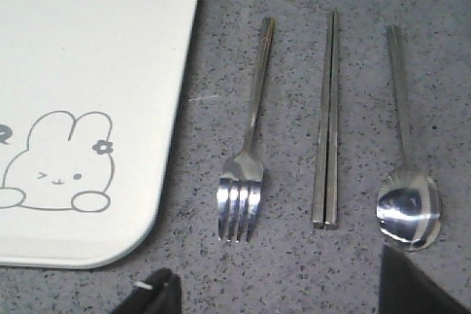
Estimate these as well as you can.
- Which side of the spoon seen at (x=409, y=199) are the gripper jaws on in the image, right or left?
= left
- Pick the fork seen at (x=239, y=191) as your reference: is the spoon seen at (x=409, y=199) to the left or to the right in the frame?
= right
